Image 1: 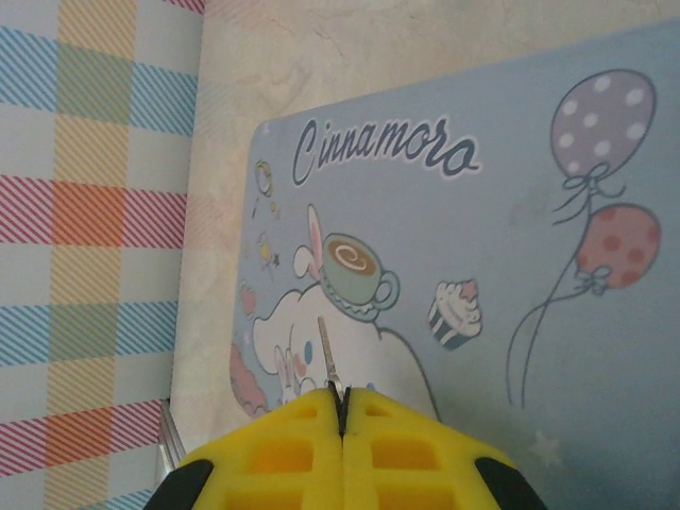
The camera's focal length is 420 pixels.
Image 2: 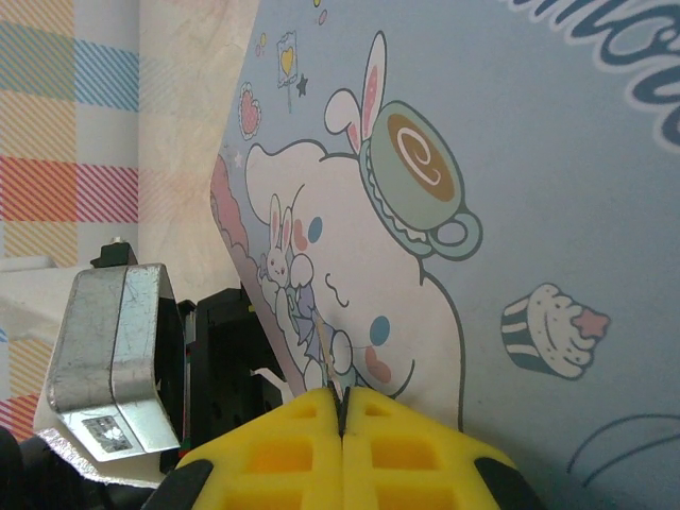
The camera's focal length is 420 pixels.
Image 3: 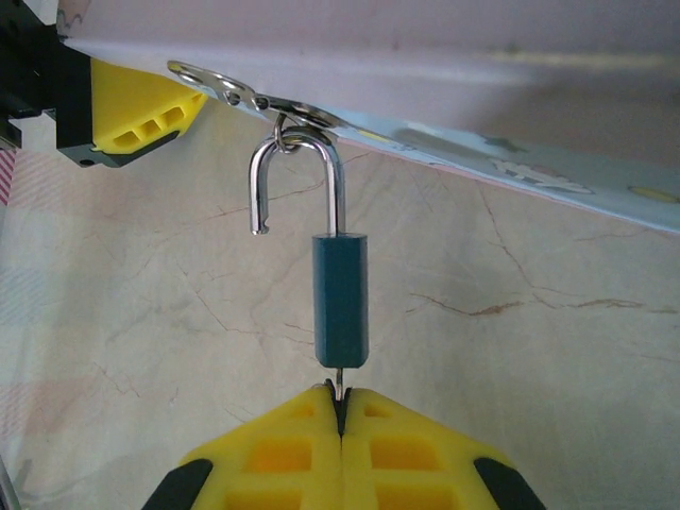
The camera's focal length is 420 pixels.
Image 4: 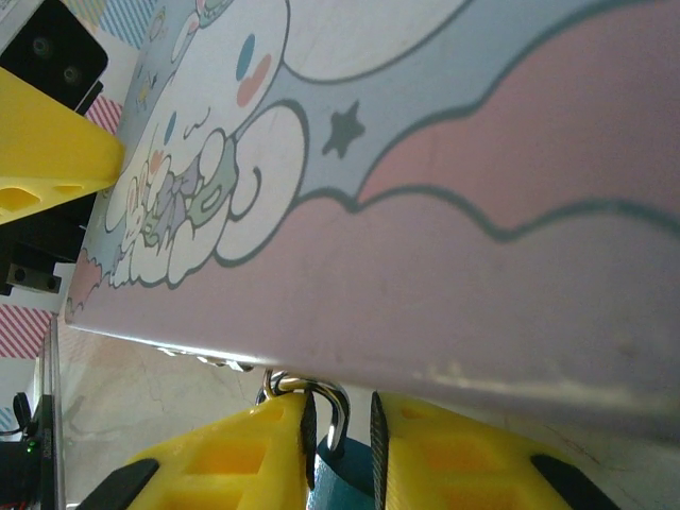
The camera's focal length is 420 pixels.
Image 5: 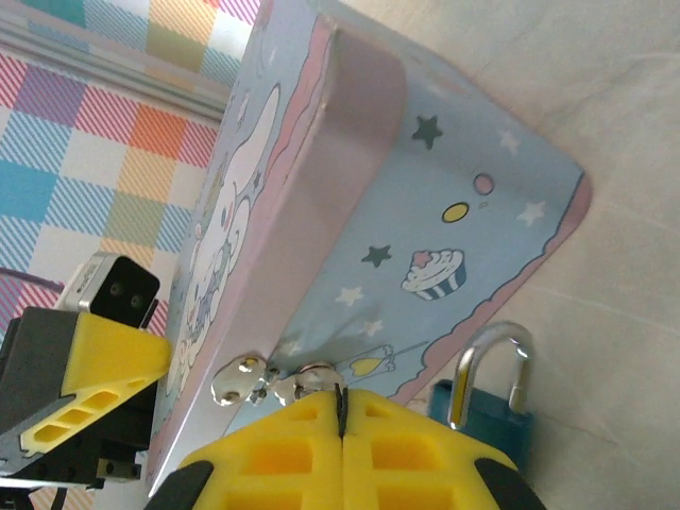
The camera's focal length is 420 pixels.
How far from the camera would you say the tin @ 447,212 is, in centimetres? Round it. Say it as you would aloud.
Ten centimetres.
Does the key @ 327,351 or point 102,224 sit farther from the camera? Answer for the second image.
Point 102,224.
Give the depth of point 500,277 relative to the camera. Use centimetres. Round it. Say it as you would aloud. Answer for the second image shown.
Seven centimetres.
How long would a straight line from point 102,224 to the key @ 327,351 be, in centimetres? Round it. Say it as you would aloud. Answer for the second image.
Sixty-four centimetres.
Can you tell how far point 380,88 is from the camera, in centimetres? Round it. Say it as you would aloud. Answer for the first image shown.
Twenty-three centimetres.
